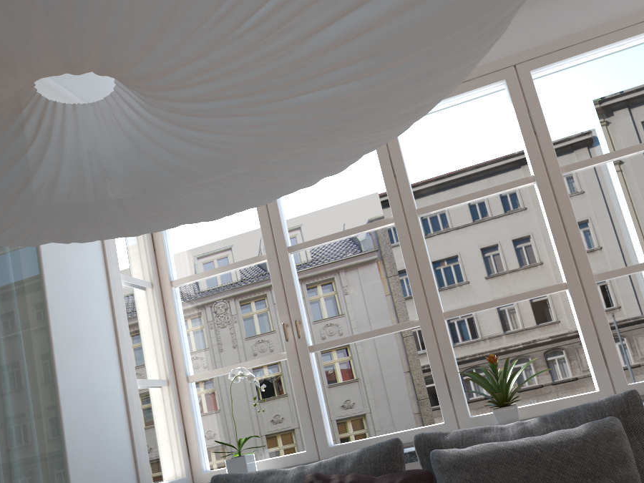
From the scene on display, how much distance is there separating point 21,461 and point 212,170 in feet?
5.23

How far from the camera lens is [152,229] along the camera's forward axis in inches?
52.9

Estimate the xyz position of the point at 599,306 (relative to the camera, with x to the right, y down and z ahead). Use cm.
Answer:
(124, 29, 283)

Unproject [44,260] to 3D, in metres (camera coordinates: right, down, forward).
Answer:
(-1.13, 0.08, 2.57)

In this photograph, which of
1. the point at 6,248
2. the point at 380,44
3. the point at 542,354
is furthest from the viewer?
the point at 542,354

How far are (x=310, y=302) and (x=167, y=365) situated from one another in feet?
194

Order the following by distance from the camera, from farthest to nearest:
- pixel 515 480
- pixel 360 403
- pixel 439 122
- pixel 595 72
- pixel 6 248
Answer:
pixel 360 403, pixel 439 122, pixel 595 72, pixel 6 248, pixel 515 480

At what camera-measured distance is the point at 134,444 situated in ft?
9.05

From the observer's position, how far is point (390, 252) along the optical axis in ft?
197

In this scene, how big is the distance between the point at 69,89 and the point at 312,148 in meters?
2.40

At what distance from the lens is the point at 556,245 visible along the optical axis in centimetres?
293

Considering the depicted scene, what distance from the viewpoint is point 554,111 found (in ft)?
85.1

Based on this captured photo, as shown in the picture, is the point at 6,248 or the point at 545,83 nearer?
the point at 6,248

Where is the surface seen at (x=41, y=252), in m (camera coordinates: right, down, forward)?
(-1.14, 0.04, 2.57)

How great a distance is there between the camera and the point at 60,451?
231 cm

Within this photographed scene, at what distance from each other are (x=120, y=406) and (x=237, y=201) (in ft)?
6.04

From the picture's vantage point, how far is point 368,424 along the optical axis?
57.9 metres

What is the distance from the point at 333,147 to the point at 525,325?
56976 mm

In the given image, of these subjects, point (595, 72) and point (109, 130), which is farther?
point (595, 72)

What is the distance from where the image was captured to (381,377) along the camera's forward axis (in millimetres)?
58504

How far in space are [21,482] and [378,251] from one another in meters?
58.6

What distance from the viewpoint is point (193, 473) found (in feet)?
10.4

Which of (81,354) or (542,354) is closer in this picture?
(81,354)
